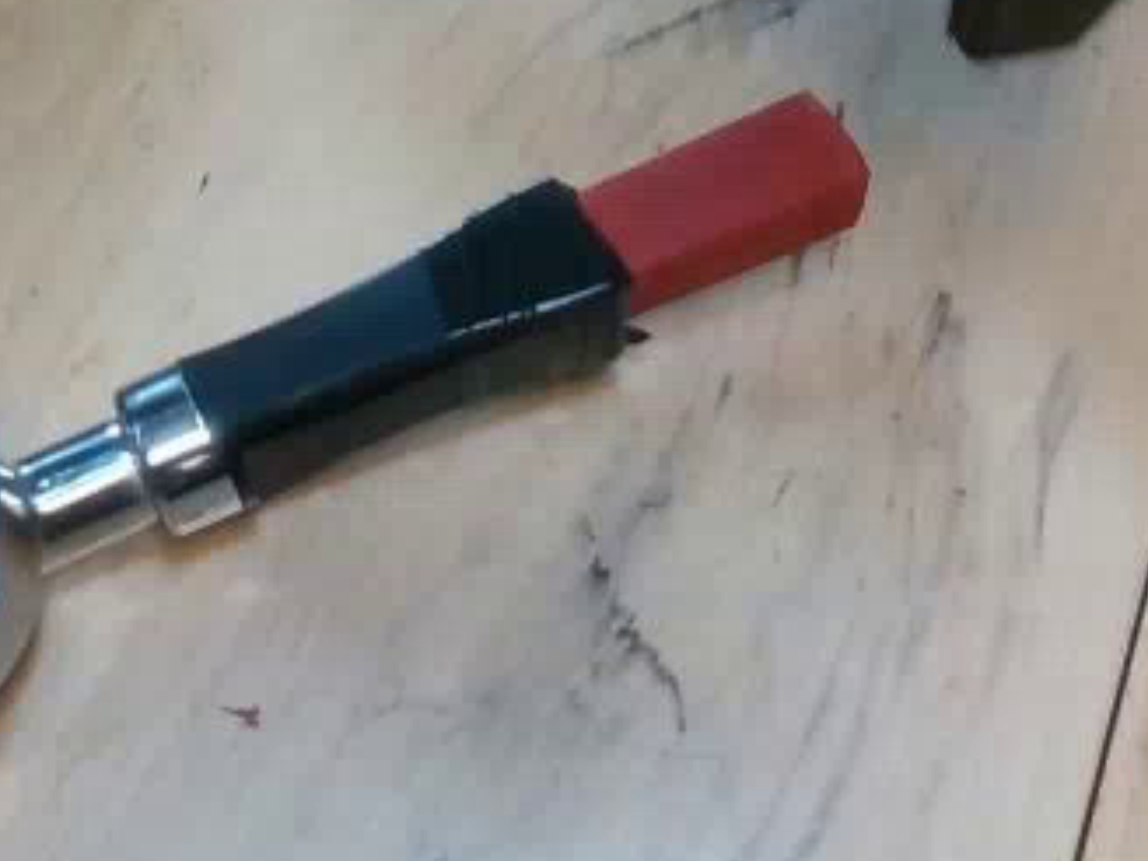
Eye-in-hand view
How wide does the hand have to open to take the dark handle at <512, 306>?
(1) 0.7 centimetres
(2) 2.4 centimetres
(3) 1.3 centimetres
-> 2
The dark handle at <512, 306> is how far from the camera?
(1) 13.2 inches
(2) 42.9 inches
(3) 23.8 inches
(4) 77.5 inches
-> 1
